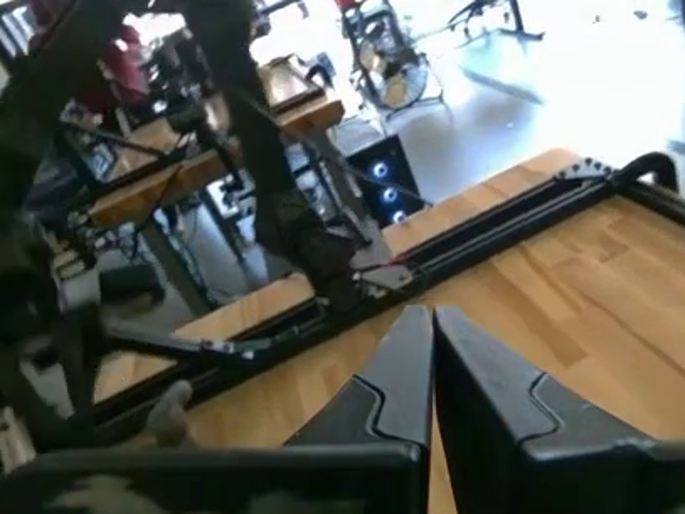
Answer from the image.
In this photo, of the spot at pixel <56, 177> and the spot at pixel <536, 83>, the more distant one is the spot at pixel <536, 83>.
The extra depth of the spot at pixel <448, 176> over the spot at pixel <285, 206> is 2.27 metres.
The camera's distance to the spot at pixel <310, 122> comes out to 1.59 metres.
Measured point to point, the spot at pixel <310, 122> and the spot at pixel <56, 177> are 0.78 metres apart.
